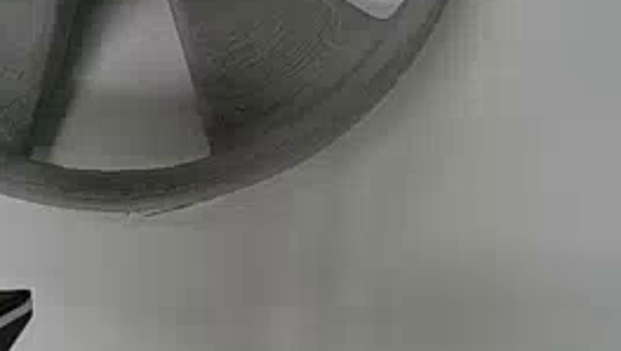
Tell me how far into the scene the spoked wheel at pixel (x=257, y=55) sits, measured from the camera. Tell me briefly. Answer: About 217 mm.
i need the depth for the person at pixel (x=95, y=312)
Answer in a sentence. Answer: There isn't a person in this view.
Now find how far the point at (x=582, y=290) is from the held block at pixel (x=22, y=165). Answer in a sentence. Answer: This photo doesn't show any held block.
